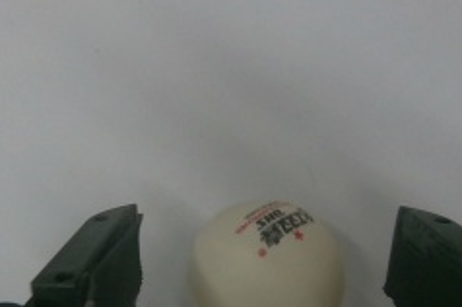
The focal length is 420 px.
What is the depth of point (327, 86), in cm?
14.8
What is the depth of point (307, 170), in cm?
13.9
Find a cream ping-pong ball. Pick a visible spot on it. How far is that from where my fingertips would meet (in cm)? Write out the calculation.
Where the fingertips would meet: at (255, 237), depth ≈ 11.2 cm
Cream ping-pong ball: at (266, 263), depth ≈ 9.1 cm
Ahead = object depth - fingertip depth = 9.1 - 11.2 = -2.1 cm
Right of the fingertips ≈ 0.1 cm
Down from the fingertips ≈ 0.4 cm
Total distance = √(ahead² + right² + down²) = √((-2.1)² + 0.1² + 0.4²) = 2.1 cm
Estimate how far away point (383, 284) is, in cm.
12.7
